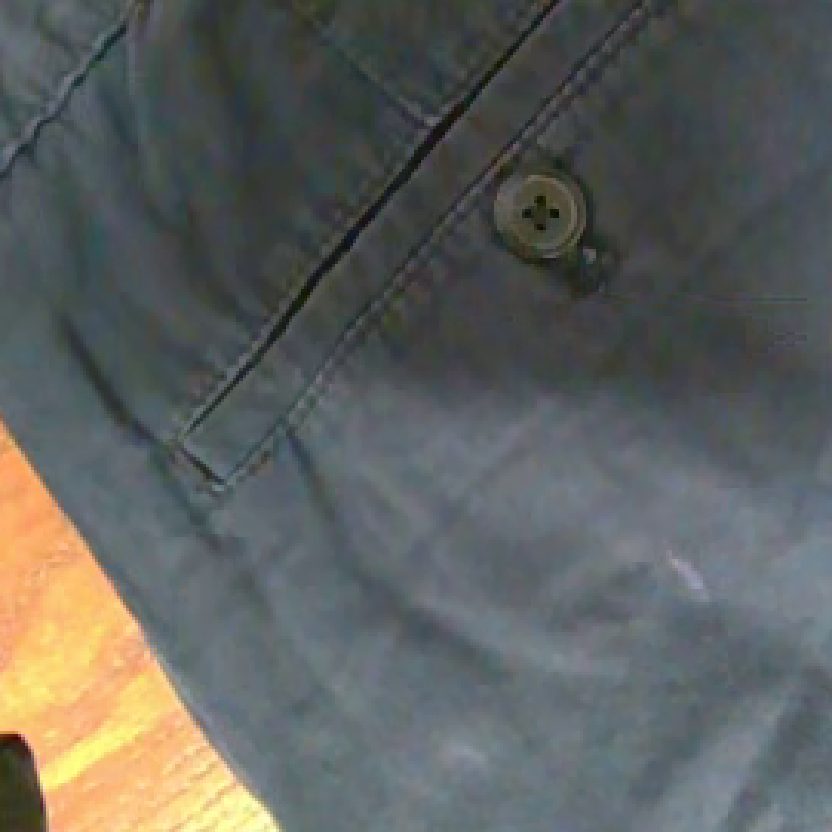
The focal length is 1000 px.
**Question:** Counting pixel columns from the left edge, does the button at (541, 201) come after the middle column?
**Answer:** yes

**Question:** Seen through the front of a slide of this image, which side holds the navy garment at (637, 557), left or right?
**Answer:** right

